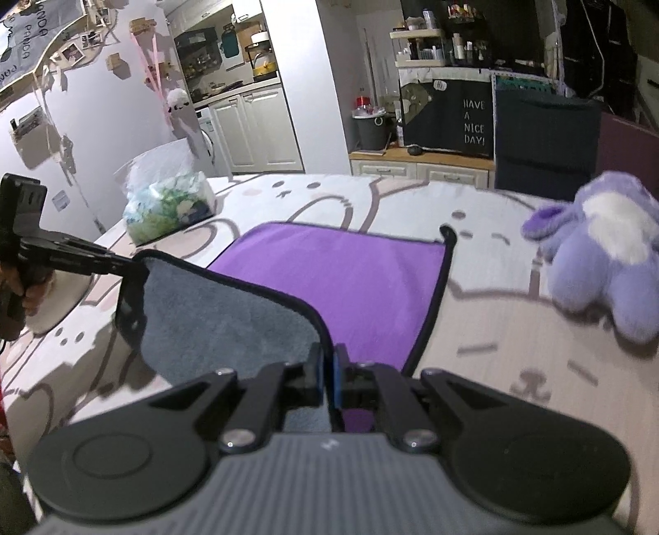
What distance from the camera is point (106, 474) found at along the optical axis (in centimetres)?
3.6

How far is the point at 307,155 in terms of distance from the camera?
7.653ft

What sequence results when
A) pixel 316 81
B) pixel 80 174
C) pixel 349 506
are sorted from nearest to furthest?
pixel 349 506, pixel 80 174, pixel 316 81

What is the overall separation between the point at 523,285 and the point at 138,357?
1.417ft

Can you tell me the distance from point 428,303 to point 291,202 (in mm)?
314

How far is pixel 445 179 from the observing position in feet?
6.177

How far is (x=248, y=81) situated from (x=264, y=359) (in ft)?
9.871

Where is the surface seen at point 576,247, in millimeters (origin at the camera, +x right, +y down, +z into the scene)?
(232, -31, 218)

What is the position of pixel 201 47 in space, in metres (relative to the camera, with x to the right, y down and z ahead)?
(-1.396, -2.547, 2.409)

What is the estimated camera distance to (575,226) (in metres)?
0.248

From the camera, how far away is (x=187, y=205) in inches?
19.94

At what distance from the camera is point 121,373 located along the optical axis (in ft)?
0.930

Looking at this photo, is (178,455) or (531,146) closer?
(178,455)

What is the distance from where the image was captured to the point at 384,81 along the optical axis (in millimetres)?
2019

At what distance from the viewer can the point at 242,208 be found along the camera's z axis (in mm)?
531

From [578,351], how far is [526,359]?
0.183ft

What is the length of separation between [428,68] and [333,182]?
5.351 ft

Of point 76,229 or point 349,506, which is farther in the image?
point 76,229

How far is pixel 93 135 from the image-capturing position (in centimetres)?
75.4

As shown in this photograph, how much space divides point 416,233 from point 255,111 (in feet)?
7.992

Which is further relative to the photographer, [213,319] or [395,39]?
[395,39]

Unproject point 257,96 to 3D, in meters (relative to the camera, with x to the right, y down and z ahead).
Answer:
(-0.590, -1.506, 2.139)

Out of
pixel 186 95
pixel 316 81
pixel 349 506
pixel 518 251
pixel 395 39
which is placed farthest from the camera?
pixel 316 81
